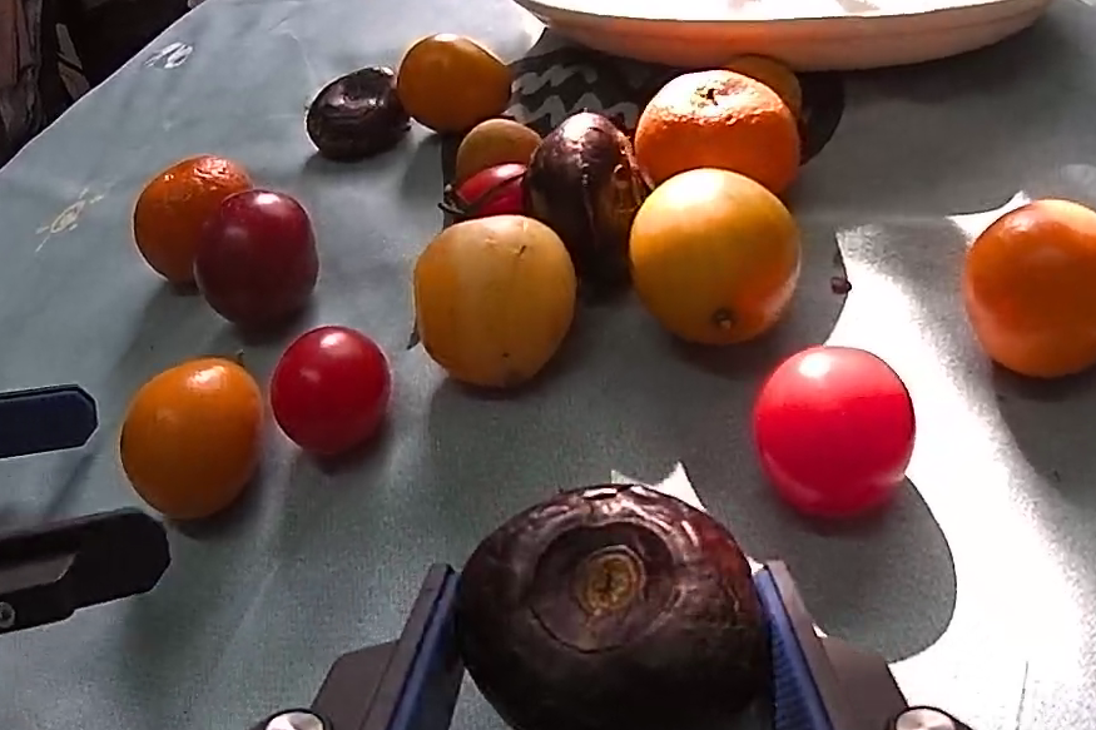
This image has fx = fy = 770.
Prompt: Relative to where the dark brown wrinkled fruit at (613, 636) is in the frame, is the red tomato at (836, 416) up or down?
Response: up

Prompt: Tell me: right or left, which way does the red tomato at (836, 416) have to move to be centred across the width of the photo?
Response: left

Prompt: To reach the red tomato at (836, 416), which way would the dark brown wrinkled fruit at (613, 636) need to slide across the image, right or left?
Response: right

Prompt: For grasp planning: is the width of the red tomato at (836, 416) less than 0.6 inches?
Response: no

